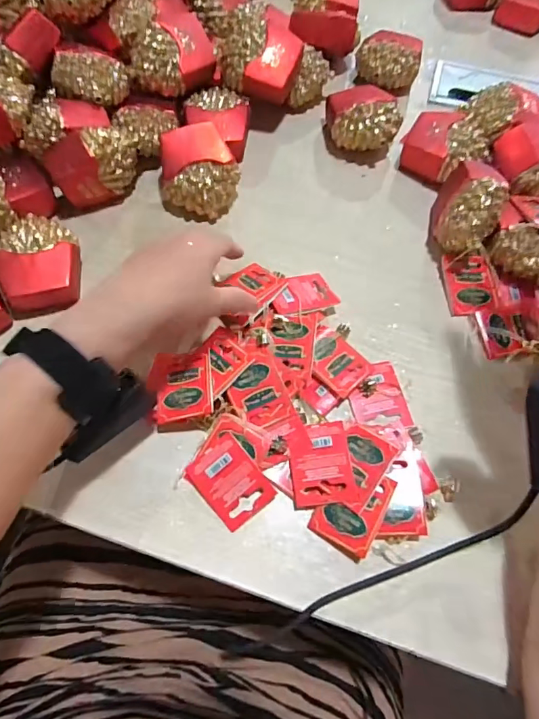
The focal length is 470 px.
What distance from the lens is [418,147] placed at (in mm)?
473

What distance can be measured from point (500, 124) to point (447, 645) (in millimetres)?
480

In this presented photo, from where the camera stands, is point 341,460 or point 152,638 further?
point 152,638

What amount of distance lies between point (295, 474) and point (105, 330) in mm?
179

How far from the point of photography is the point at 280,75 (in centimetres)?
47.2

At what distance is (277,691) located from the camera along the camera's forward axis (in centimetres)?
44.7

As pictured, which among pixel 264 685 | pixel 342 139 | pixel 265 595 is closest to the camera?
pixel 265 595

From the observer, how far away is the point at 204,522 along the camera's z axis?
0.35m

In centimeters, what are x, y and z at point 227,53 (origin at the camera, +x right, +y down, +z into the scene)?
(-4.4, -32.4, 47.7)

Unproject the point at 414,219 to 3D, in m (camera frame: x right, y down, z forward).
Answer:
(0.148, -0.145, 0.481)

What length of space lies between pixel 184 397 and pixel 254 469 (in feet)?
0.25

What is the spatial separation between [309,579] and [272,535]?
3.9 centimetres

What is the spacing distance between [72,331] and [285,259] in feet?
0.78

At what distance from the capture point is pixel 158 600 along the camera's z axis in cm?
47.9

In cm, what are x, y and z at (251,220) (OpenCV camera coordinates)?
(-1.9, -14.2, 46.6)

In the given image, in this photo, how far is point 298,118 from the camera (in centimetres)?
52.9

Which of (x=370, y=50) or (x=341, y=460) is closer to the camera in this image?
(x=341, y=460)

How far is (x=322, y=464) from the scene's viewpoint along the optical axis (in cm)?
35.9

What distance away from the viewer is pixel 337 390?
38.4cm

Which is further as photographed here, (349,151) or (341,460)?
(349,151)

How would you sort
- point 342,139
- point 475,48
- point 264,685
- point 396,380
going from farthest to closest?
point 475,48 → point 342,139 → point 264,685 → point 396,380

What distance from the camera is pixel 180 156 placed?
0.43 m

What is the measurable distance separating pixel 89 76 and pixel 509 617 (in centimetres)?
57.2
